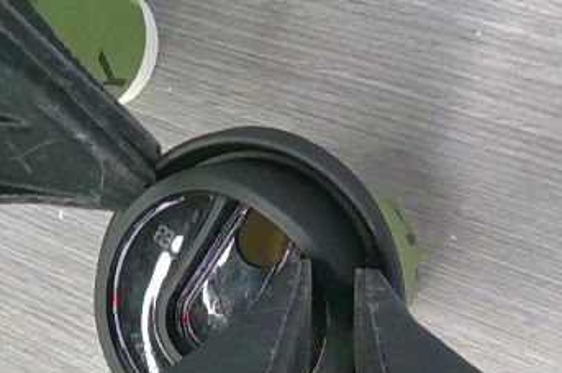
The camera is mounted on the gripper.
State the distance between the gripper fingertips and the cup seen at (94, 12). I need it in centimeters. 16.4 cm, roughly.
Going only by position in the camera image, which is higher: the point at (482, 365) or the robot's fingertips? The robot's fingertips are higher in the camera image.
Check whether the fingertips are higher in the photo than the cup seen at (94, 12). No.
